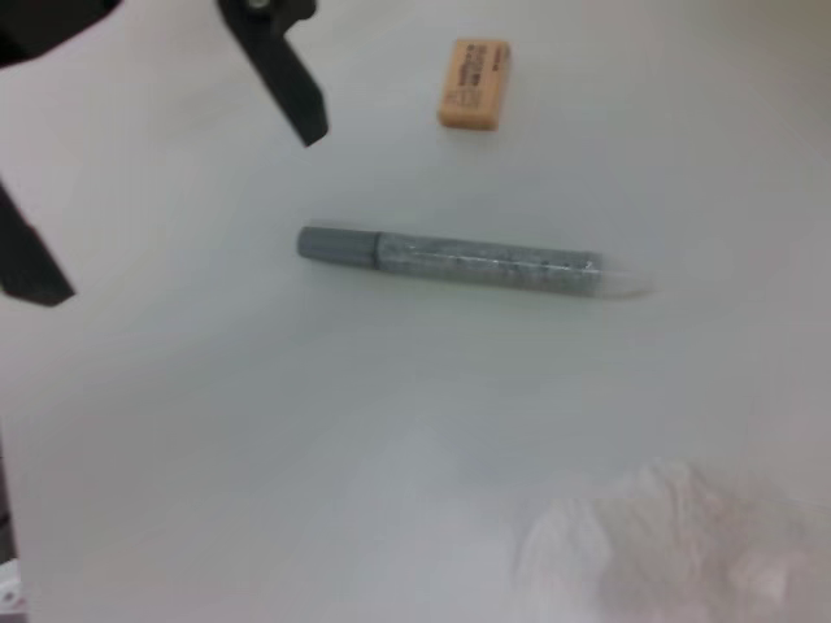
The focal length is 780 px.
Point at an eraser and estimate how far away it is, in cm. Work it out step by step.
Position in the image: (477, 74)
Endpoints: (466, 127), (483, 39)
Apparent size = √((483 - 466)² + (127 - 39)²) = 90 px
Actual size ≈ 3.4 cm
Distance = focal length × actual size / apparent size = 780 × 3.4 / 90 = 29.5 cm
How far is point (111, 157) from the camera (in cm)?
34.5
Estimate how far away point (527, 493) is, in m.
0.259
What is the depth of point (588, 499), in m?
0.254
